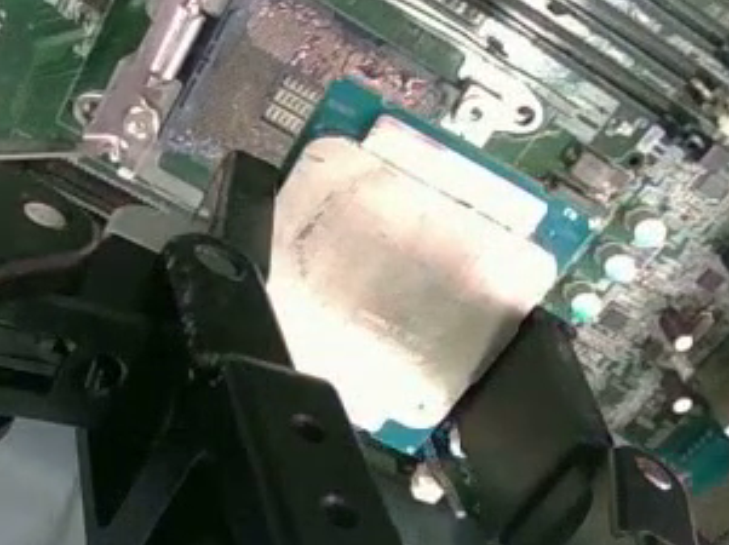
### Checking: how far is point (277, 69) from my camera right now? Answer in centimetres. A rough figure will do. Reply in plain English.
Looks like 24 cm.

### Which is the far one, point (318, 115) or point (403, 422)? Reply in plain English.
Point (403, 422) is more distant.

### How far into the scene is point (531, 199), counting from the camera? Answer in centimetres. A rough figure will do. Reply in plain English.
Roughly 14 cm.

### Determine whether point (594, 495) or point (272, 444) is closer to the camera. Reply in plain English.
Going with point (272, 444).

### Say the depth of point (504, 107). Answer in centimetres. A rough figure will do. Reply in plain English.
About 24 cm.

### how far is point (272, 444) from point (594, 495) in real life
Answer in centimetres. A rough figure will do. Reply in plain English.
That's roughly 6 cm.

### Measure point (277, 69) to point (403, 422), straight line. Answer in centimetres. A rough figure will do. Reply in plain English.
roughly 11 cm

